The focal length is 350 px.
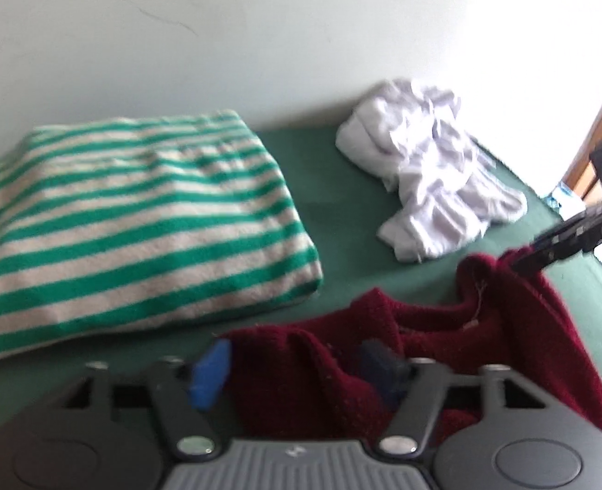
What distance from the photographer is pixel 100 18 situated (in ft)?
0.703

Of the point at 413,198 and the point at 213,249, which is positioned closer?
the point at 213,249

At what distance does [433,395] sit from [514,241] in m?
0.332

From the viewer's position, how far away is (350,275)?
0.791ft

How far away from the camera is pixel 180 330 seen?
179 millimetres

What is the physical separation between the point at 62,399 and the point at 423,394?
92 mm

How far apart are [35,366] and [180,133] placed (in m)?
0.184

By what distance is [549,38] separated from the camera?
48.0 cm

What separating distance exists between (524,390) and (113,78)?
360mm

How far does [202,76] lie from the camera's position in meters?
0.308

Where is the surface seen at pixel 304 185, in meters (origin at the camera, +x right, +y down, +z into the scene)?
(0.003, -0.055, 0.313)

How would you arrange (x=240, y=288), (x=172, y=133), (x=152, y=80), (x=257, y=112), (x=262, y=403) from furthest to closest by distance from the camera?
(x=257, y=112)
(x=152, y=80)
(x=172, y=133)
(x=240, y=288)
(x=262, y=403)

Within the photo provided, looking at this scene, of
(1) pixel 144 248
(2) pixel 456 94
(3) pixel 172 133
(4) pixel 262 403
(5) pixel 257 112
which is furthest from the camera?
(2) pixel 456 94

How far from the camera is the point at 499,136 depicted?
0.637 metres

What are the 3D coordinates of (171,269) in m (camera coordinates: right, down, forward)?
(-0.064, 0.012, 0.163)

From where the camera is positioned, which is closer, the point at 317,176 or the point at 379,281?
the point at 379,281

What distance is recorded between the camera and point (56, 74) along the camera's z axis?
22.5 cm

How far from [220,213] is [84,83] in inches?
8.24

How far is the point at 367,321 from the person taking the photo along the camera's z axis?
0.560ft

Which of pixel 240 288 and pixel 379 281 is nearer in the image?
pixel 240 288

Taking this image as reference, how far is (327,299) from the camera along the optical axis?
0.221m

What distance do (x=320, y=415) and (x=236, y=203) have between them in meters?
0.133

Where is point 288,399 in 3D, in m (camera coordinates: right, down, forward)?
(-0.005, 0.064, 0.134)
